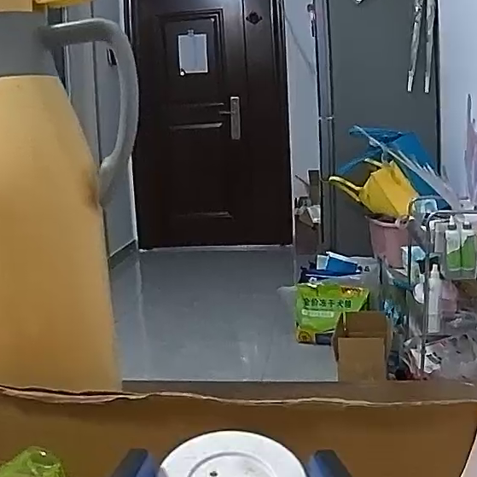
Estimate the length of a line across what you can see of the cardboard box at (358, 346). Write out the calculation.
True span ≈ 18.6 cm
Edge pixels: (333, 346), (389, 346)
Apparent span = 389 − 333 = 56 px
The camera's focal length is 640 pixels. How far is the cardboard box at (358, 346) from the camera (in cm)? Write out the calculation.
Depth = focal length × true span ÷ apparent span = 640 × 18.6 ÷ 56 = 212.6 cm
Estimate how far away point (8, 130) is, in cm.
36.7
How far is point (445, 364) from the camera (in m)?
1.99
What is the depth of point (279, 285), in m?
3.77
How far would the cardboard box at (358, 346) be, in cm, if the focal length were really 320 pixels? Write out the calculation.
Depth = focal length × true span ÷ apparent span = 320 × 18.6 ÷ 56 = 106.3 cm
